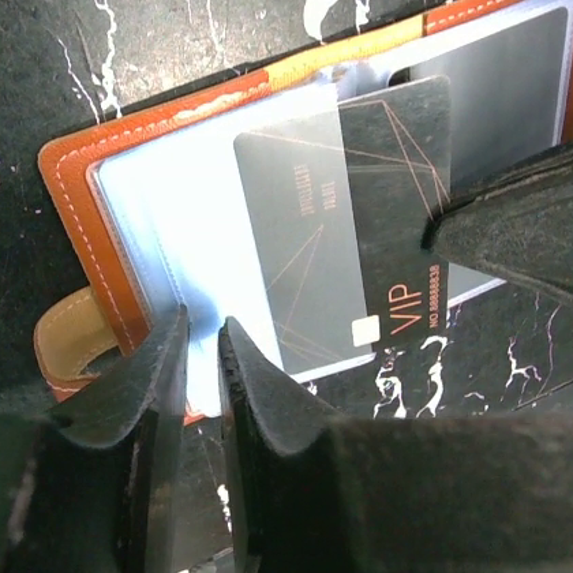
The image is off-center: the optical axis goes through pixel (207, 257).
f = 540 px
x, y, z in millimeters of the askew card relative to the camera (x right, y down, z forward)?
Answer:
(35, -14, 140)
